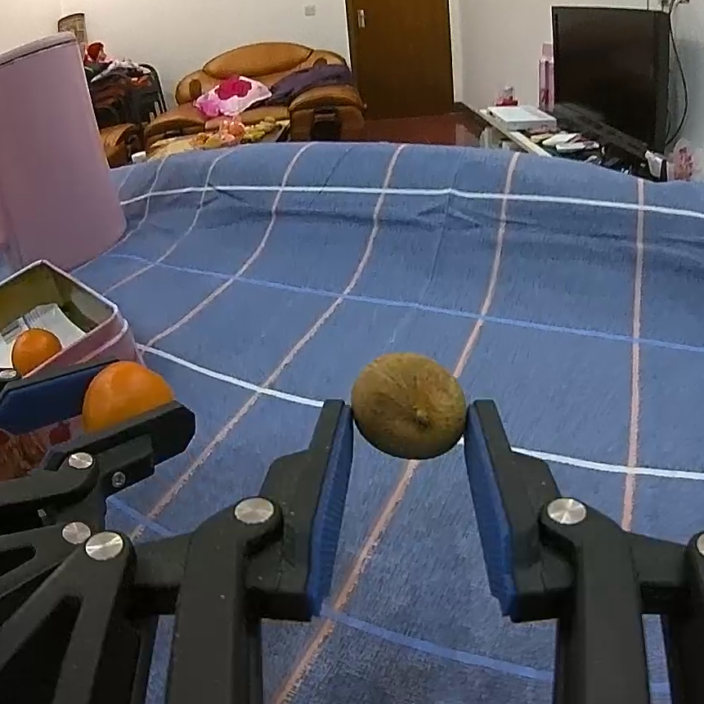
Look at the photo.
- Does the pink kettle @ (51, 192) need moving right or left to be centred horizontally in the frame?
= right
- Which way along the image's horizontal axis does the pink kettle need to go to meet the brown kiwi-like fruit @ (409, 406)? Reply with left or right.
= right
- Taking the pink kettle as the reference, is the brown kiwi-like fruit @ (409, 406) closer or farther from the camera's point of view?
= closer
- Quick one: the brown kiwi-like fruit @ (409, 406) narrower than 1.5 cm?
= No.
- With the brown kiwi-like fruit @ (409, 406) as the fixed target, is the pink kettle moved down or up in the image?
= down
